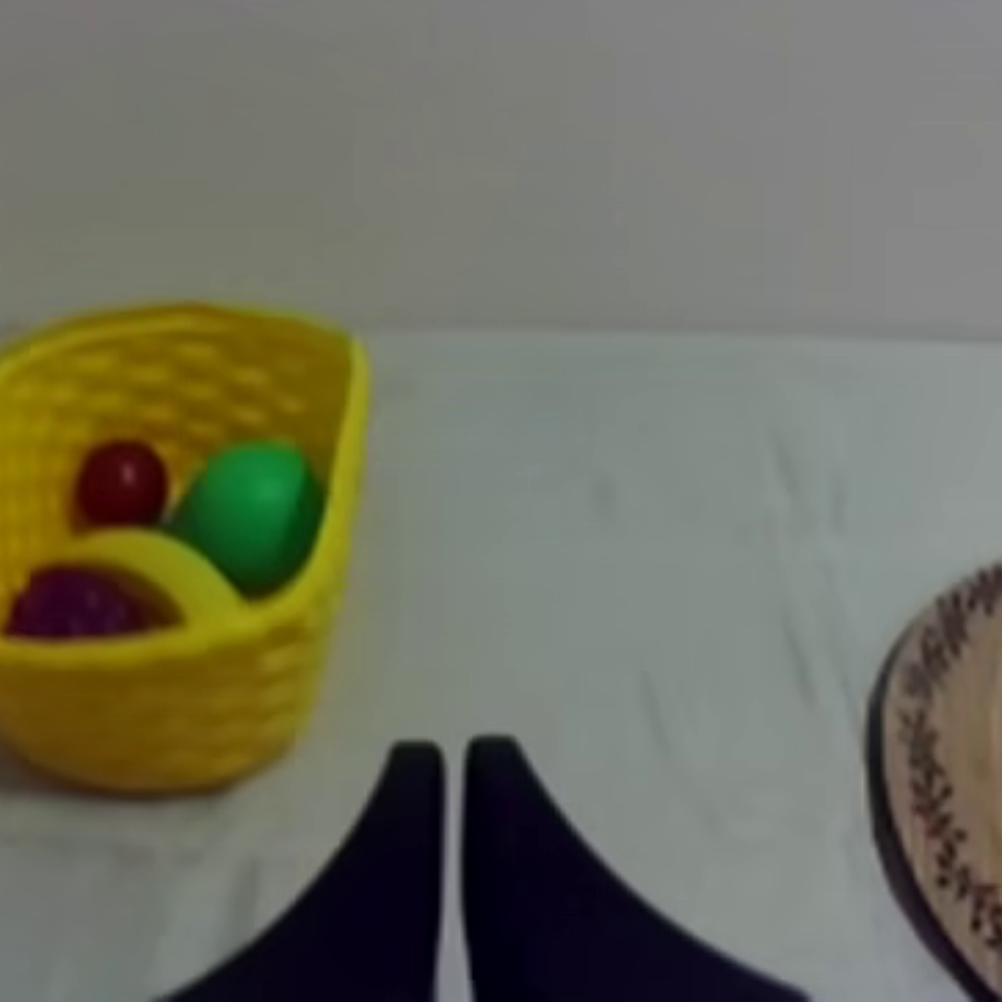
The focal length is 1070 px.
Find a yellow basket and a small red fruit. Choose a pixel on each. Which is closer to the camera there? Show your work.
Yellow basket: at (161, 710), depth ≈ 35.8 cm
Small red fruit: at (122, 487), depth ≈ 50.0 cm
Comparison: 35.8 < 50.0
Closer to the camera: yellow basket
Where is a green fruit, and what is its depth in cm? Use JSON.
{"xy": [249, 509], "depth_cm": 46.0}
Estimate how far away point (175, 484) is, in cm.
53.2
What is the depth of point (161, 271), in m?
0.665
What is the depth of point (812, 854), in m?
0.382
